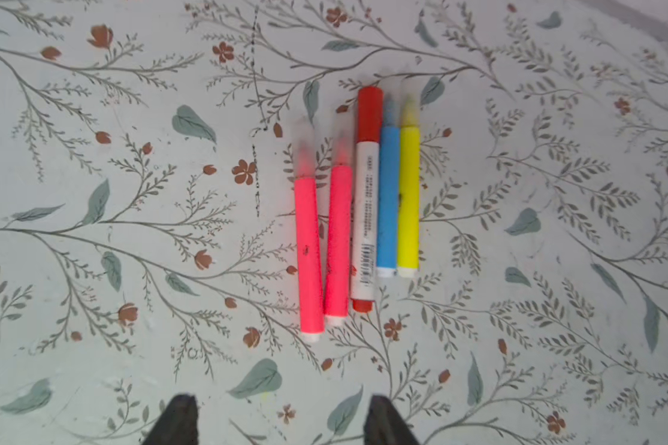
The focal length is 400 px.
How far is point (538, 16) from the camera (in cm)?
34.0
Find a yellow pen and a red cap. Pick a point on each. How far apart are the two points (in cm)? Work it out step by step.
Yellow pen: at (411, 133), depth ≈ 28.5 cm
Red cap: at (371, 96), depth ≈ 28.4 cm
Gap across the image ≈ 3.8 cm
Depth gap = 28.5 - 28.4 = 0.1 cm
Total distance = √(gap across the image² + depth gap²) = √(3.8² + 0.1²) = 3.8 cm
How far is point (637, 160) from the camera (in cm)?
33.7
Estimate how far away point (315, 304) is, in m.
0.255
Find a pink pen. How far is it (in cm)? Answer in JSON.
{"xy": [343, 145], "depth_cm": 27.5}
